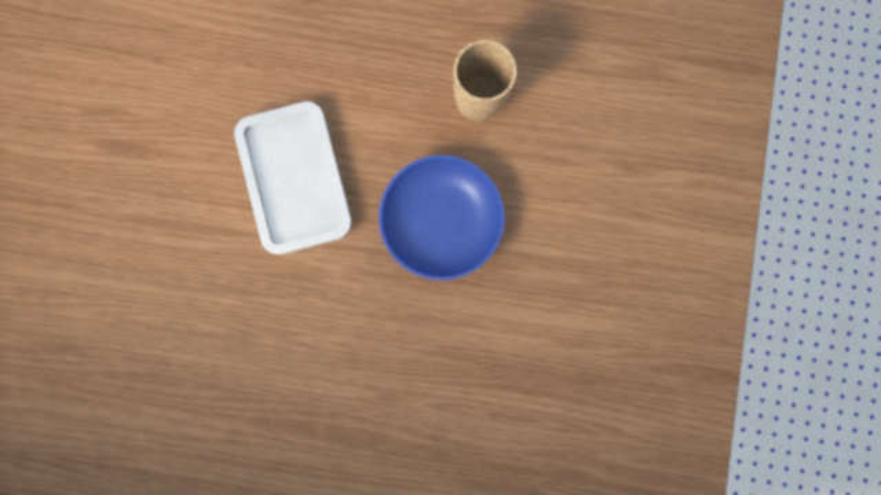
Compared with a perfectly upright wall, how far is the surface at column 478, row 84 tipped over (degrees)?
90
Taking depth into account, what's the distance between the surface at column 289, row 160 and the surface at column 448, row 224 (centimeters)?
15.8
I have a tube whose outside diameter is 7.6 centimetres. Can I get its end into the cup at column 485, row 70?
No
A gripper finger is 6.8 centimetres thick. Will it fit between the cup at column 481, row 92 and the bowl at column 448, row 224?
No
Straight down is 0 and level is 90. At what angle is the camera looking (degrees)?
4
